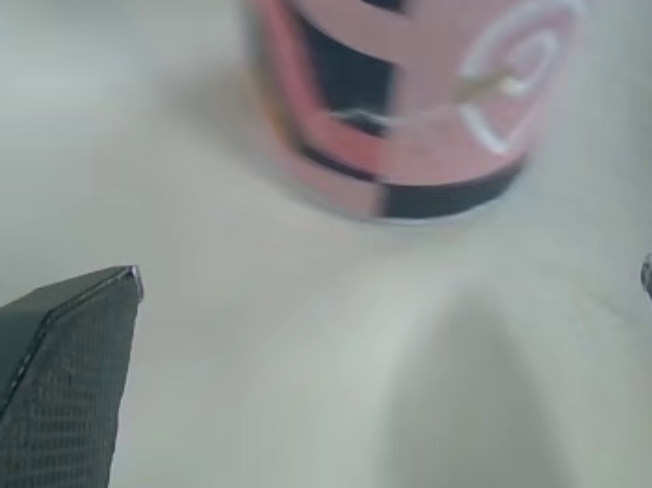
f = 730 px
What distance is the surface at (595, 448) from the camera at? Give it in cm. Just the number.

10.6

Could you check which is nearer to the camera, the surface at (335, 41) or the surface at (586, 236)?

surface at (335, 41)

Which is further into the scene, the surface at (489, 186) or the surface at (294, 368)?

surface at (489, 186)

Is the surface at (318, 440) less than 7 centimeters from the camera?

no

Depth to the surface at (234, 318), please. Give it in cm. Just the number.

11.5

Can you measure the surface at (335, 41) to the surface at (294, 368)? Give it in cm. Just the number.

4.9

